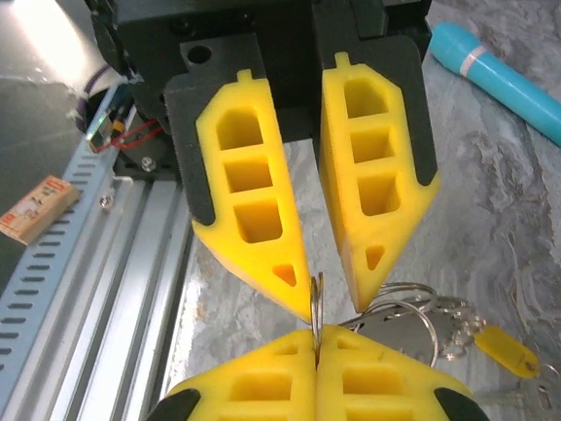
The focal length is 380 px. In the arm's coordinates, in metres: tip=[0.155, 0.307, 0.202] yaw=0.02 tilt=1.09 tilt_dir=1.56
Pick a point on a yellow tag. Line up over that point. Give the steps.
Yellow tag: at (493, 339)
Going straight down, the gripper lands at: (316, 347)
Error right in the picture: about 0.140 m
Error up in the picture: about 0.057 m
Picture right, in the arm's axes = (cos(yaw), sin(yaw)) = (cos(0.02), sin(0.02)) = (1.000, 0.020)
Picture up, in the arm's axes = (-sin(yaw), cos(yaw)) = (-0.020, 1.000)
Move = error right * picture right + error up * picture up = 0.140 * (1.000, 0.020) + 0.057 * (-0.020, 1.000) = (0.139, 0.060) m
Goal = tip + move = (0.155, 0.307) + (0.139, 0.060) = (0.294, 0.367) m
Distance to move = sqrt(0.139^2 + 0.060^2) = 0.151 m
Lined up before the move (within 0.02 m)? 0.151 >= 0.02, so no
